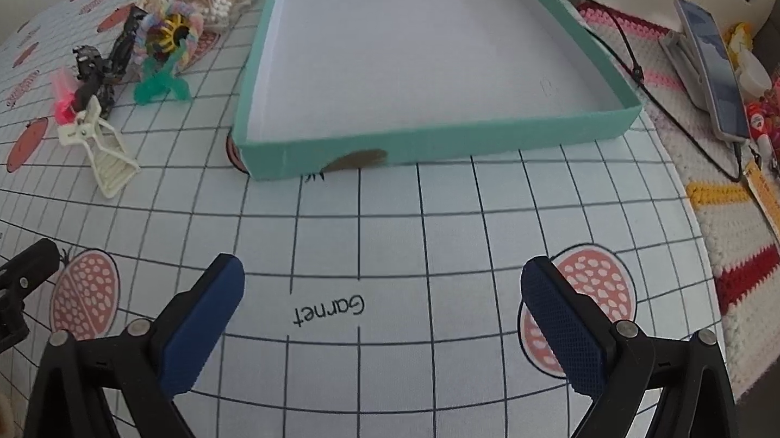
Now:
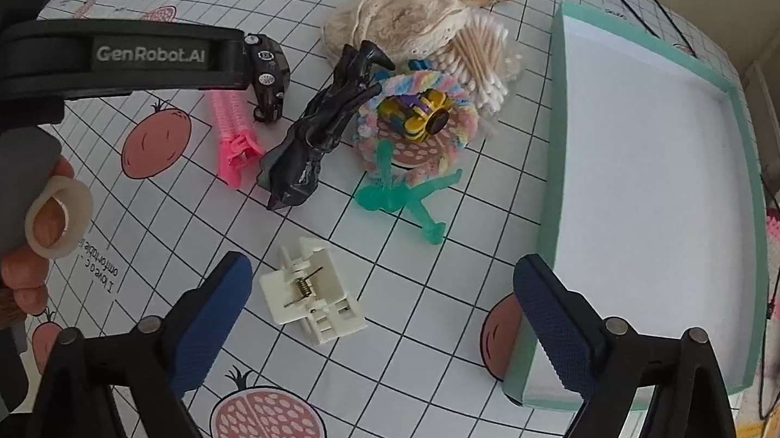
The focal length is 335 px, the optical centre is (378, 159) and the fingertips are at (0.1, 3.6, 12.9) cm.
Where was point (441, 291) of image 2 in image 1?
[192, 128]
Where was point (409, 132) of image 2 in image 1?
[161, 46]
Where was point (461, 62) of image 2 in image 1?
[199, 1]
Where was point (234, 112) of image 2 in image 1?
[64, 85]
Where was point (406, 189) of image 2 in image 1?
[159, 74]
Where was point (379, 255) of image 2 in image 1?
[150, 125]
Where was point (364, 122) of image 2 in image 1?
[137, 55]
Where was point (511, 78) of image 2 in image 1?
[244, 2]
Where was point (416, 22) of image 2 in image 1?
out of view
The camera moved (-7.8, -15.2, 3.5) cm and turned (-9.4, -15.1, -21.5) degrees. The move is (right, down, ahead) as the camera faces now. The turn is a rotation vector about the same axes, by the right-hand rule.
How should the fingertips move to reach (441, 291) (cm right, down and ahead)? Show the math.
Same point in image 1: (192, 128)
Lens distortion: too large to triangulate
Depth ≈ 16.4 cm
Right of the camera ≈ 3.3 cm
Down from the camera ≈ 7.0 cm
Offset = (right, down, depth) - fingertips = (3.3, 7.0, 16.4) - (0.1, 3.6, 12.9) = (3.2, 3.4, 3.5) cm
Would closing now pinch that exact spot? no
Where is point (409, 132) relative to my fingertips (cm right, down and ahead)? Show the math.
Same point in image 1: (161, 46)
Lens distortion: too large to triangulate
Depth ≈ 18.4 cm
Right of the camera = (x - centre x) × depth / focal length = (409 - 378) × 18.4 / 335 = 1.7 cm
Down from the camera = (y - centre y) × depth / focal length = (132 - 159) × 18.4 / 335 = -1.5 cm
Offset = (right, down, depth) - fingertips = (1.7, -1.5, 18.4) - (0.1, 3.6, 12.9) = (1.6, -5.1, 5.5) cm
Would closing now pinch that exact spot? no
